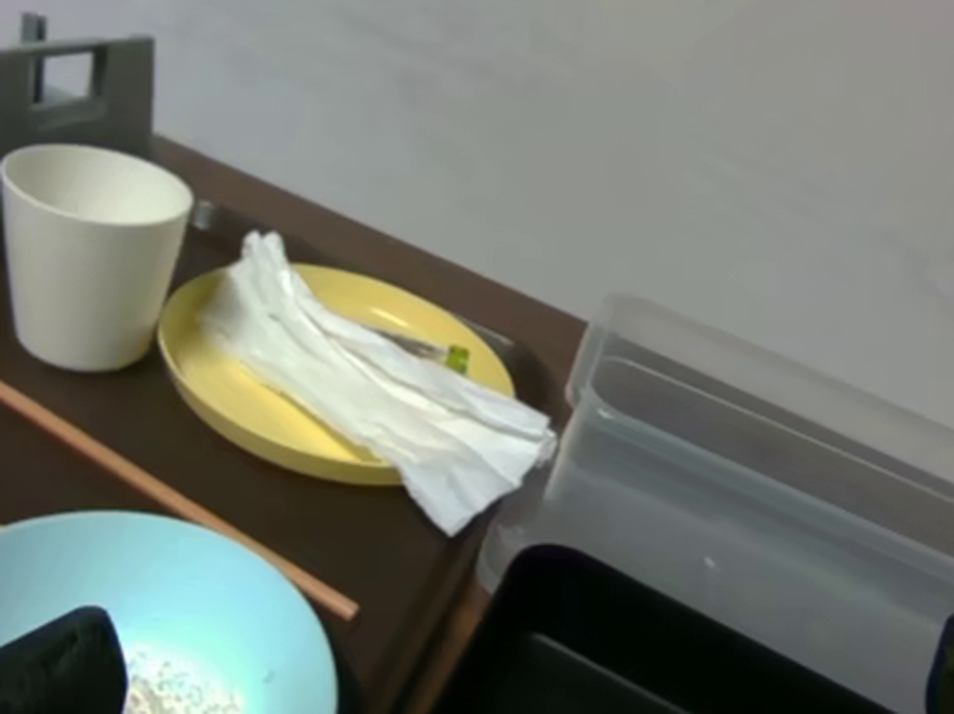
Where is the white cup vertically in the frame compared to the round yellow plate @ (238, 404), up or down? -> up
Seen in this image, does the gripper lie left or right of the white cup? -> right
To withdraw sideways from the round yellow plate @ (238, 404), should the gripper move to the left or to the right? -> right
